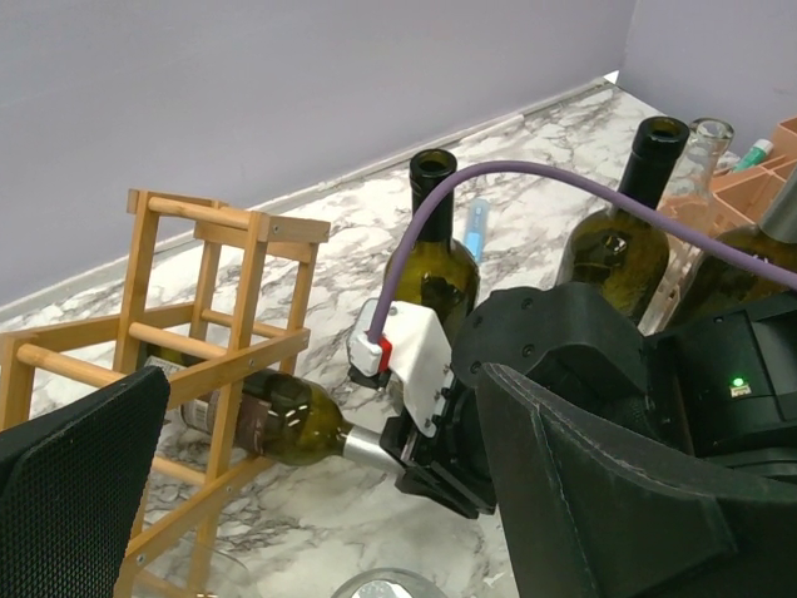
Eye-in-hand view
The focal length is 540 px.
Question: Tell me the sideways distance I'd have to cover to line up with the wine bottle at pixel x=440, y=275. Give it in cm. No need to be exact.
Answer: right: 8 cm

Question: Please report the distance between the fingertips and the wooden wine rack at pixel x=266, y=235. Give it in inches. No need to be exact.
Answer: 10 in

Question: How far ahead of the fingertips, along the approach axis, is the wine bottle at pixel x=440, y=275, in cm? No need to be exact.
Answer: 19 cm

